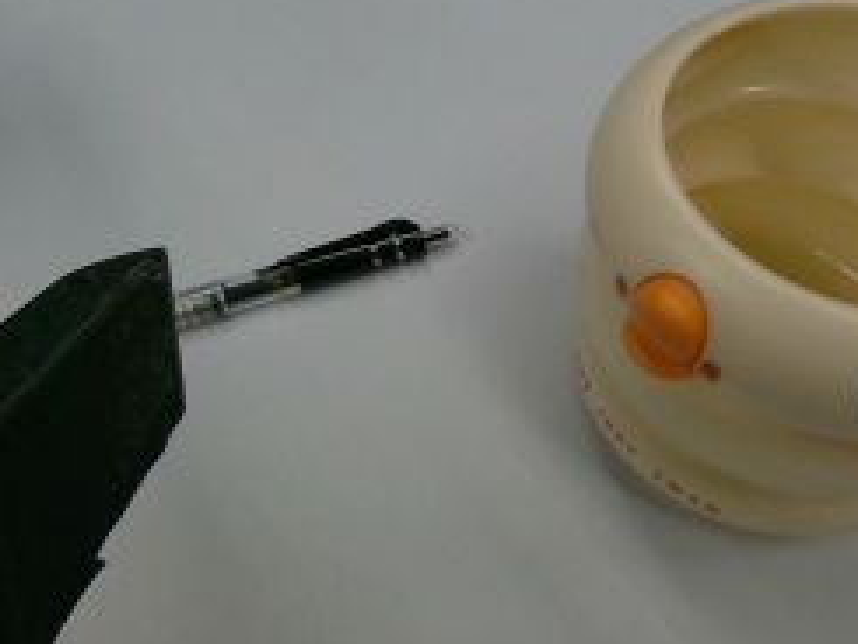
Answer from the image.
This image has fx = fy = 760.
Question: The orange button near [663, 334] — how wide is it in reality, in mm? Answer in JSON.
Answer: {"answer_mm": 15}

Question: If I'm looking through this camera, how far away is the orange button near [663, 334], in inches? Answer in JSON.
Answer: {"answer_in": 5}

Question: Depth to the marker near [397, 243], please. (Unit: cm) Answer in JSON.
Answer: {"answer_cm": 25}

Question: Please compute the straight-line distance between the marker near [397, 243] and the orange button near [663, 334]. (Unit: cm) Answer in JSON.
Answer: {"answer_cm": 13}

